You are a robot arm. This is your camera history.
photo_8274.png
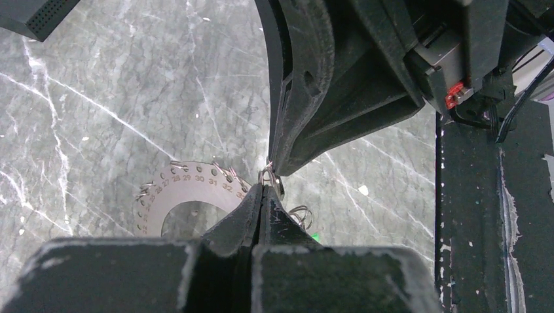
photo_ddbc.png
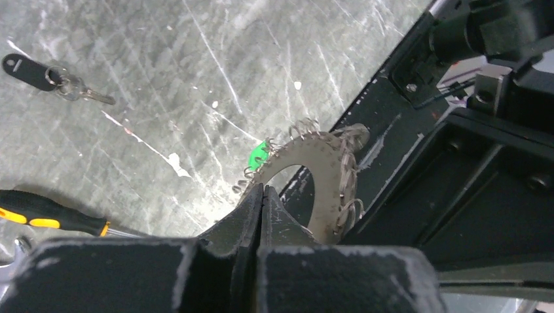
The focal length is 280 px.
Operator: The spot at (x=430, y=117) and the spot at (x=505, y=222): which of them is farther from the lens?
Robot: Of the spot at (x=430, y=117) and the spot at (x=505, y=222), the more remote from the camera is the spot at (x=430, y=117).
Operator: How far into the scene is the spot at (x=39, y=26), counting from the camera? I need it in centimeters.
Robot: The distance between the lens and the spot at (x=39, y=26) is 27.3 centimetres.
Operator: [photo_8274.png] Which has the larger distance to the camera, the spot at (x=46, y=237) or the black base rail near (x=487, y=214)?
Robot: Ranking the spot at (x=46, y=237) and the black base rail near (x=487, y=214) by depth, the farther comes out as the black base rail near (x=487, y=214).
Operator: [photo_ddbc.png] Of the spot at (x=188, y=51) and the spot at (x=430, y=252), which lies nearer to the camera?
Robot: Between the spot at (x=188, y=51) and the spot at (x=430, y=252), the one closer to the camera is the spot at (x=430, y=252).
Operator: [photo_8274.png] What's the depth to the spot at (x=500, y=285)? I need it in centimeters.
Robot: The estimated depth of the spot at (x=500, y=285) from the camera is 25.2 centimetres.
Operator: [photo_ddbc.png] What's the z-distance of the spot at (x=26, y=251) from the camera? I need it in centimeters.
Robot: From where the picture was taken, the spot at (x=26, y=251) is about 28.4 centimetres away.
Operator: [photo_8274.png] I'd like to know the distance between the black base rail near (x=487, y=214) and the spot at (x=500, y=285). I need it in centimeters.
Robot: The vector from the black base rail near (x=487, y=214) to the spot at (x=500, y=285) has a length of 6.4 centimetres.
